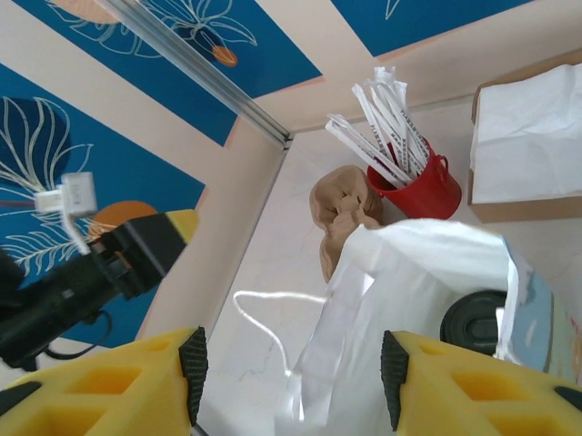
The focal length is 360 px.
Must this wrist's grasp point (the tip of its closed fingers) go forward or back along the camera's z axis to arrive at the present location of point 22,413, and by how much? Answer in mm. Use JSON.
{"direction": "back", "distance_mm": 39}

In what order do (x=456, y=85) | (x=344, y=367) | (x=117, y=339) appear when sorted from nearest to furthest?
(x=344, y=367) → (x=456, y=85) → (x=117, y=339)

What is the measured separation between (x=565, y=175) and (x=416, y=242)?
250 millimetres

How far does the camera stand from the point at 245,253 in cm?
86.1

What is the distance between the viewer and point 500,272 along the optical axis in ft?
0.960

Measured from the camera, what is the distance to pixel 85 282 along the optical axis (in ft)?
1.067

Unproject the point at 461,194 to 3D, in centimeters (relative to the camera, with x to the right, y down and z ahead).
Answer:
(26.2, -3.5, 54.0)

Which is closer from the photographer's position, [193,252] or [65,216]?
[65,216]

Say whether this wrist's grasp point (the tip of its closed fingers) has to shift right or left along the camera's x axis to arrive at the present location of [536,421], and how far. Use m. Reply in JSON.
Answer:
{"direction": "right", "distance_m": 0.038}

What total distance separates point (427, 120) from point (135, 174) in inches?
23.65

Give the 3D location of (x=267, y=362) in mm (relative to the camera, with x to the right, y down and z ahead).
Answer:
(-39, 267, 657)

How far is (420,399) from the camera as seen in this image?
0.225 feet

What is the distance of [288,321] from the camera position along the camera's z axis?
0.667 metres

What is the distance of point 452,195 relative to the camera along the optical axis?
52.0cm

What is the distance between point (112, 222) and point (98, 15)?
0.414m

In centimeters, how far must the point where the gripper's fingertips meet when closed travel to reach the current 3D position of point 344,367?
24.4

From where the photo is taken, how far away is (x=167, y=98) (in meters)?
0.803

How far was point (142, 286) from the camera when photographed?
0.320 meters

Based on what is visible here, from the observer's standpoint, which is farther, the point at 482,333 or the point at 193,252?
the point at 193,252

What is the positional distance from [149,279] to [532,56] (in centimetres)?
59.8

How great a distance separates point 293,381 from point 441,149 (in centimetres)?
48.0

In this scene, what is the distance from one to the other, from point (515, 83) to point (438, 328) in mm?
370

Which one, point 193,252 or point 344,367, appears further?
point 193,252

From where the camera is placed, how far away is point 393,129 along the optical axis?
0.505 meters

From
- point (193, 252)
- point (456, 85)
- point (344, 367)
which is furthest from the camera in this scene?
point (193, 252)

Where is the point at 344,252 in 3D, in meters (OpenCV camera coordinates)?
(0.046, 0.029, 0.301)

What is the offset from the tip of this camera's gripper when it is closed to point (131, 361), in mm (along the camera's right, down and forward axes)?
(-33, -5, -23)
